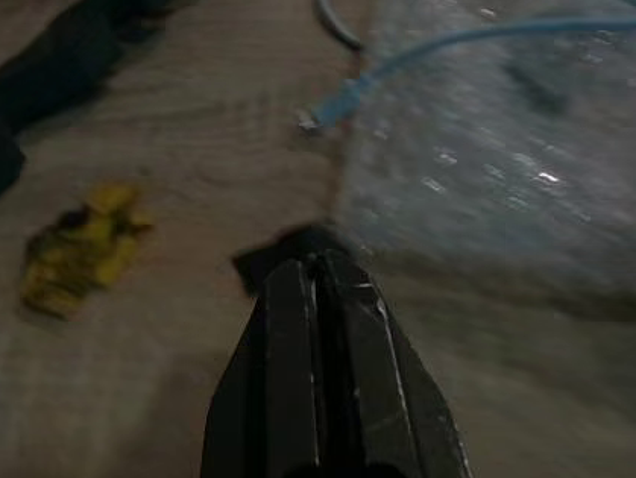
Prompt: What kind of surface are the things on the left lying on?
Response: A brown surface that looks like wood

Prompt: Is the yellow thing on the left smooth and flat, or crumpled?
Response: Crumpled

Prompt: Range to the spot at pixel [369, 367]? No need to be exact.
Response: 3 in

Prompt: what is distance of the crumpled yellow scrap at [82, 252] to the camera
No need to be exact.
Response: 7 in

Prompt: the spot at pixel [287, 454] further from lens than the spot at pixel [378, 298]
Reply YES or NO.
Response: NO

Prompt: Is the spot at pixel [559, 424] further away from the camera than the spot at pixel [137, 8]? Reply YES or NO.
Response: NO

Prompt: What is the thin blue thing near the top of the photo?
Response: It is a blue cable with a plug on its end.

